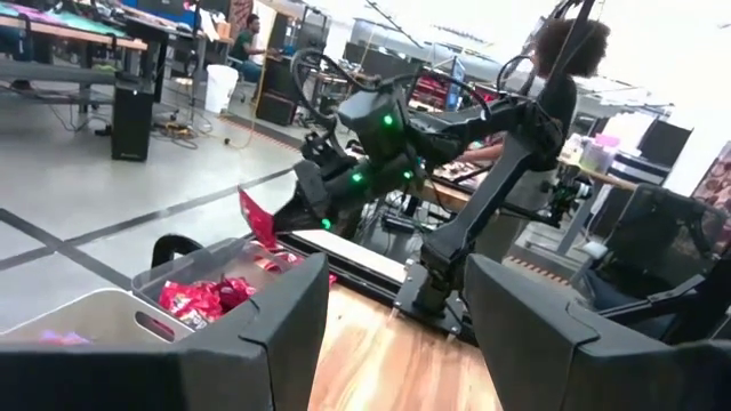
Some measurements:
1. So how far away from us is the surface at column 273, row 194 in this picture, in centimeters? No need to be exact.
about 331cm
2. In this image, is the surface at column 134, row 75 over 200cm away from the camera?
yes
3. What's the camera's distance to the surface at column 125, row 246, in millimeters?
about 1998mm
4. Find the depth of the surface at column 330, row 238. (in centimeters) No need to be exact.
about 86cm
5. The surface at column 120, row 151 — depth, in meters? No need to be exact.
about 2.97m
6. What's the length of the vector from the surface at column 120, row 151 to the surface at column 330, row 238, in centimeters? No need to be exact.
about 291cm
